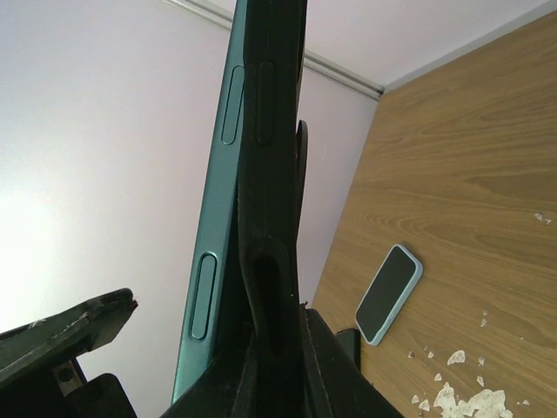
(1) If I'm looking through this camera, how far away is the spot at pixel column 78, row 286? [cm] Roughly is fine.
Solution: Roughly 71cm from the viewpoint.
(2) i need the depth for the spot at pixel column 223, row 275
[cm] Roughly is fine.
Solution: It's about 8cm away.
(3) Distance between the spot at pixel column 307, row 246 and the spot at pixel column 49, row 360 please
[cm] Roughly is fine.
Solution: Approximately 71cm.
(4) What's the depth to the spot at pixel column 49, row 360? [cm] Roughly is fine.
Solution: I'd say 14cm.
